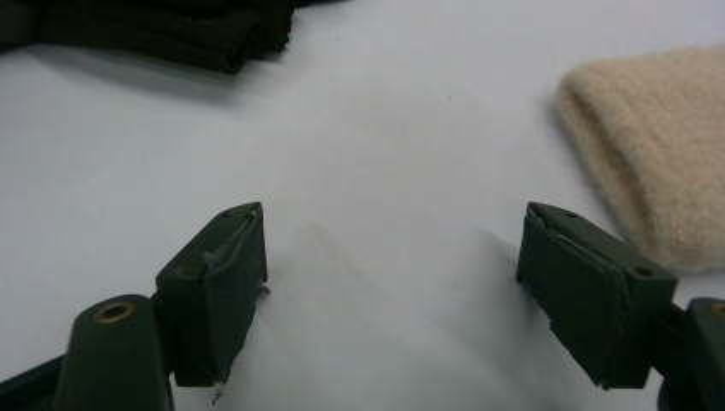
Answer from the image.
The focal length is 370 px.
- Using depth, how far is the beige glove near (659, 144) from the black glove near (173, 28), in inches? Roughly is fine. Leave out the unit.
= 6
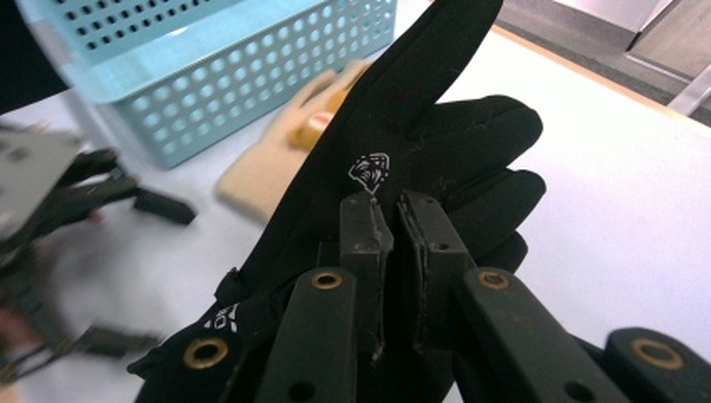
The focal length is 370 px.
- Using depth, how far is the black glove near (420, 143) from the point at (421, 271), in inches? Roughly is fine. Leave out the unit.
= 2
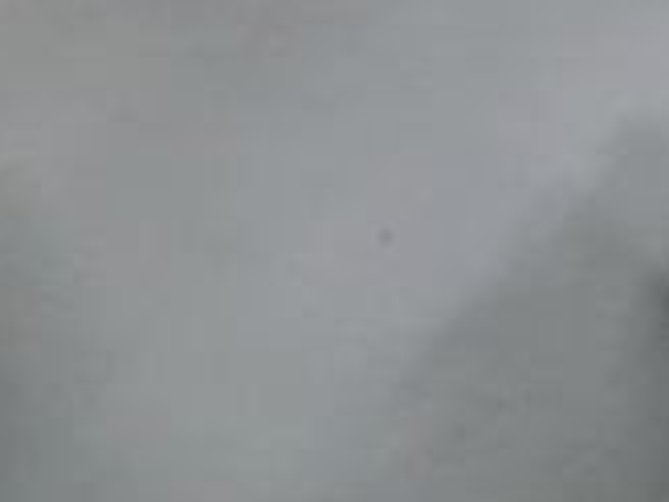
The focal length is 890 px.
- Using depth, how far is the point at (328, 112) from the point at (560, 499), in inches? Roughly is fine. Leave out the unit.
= 2
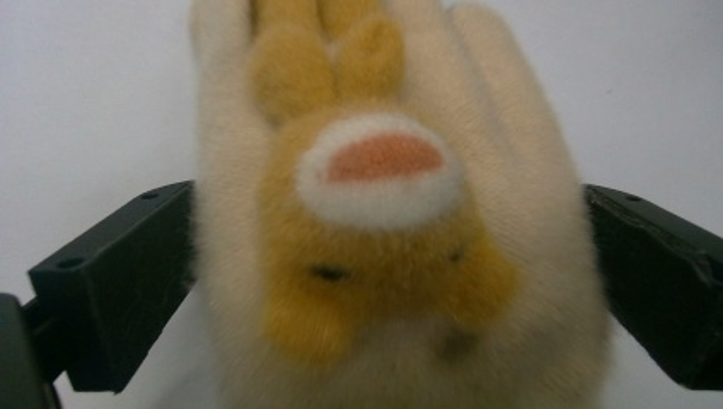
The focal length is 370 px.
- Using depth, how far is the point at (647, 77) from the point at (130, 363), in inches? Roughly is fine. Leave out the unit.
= 7
